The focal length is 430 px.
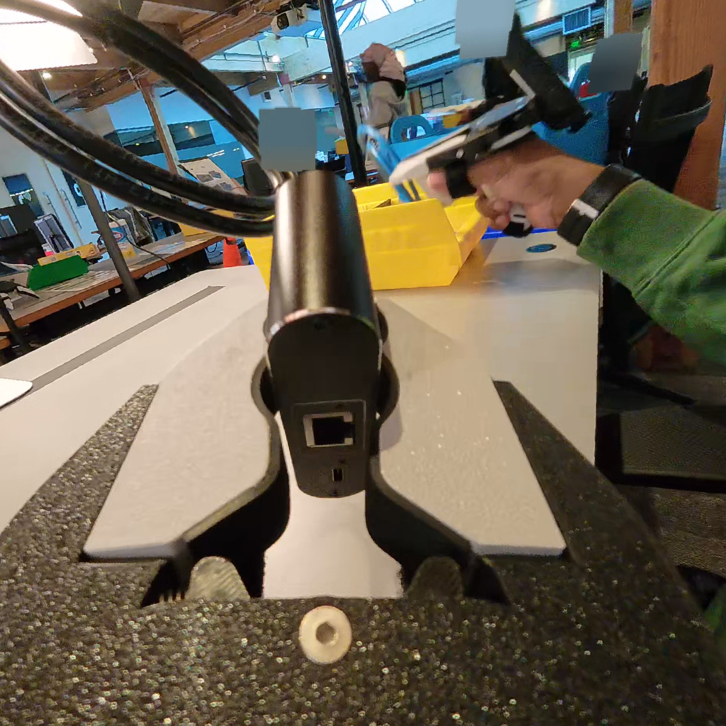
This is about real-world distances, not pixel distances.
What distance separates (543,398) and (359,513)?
14.3 cm

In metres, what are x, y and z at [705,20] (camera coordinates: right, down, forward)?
(0.940, -0.955, 1.228)

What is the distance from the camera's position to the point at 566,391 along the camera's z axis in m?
0.292

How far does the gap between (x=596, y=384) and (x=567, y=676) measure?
0.275 meters

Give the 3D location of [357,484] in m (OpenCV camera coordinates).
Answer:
(-0.002, 0.032, 0.120)

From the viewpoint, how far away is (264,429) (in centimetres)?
8.1

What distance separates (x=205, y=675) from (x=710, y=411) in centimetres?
43.9

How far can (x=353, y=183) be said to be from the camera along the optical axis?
5.397 feet

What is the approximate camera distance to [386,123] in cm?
252.1

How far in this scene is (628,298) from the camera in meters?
1.156

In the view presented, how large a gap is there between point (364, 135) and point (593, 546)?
61.5cm

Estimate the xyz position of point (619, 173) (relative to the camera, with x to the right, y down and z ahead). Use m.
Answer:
(0.212, -0.161, 0.373)

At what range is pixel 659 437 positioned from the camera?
0.365 metres

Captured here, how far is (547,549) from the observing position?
2.63 inches

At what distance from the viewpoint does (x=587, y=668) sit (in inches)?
2.02

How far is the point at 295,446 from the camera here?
0.105 meters

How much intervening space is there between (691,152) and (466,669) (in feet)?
5.758
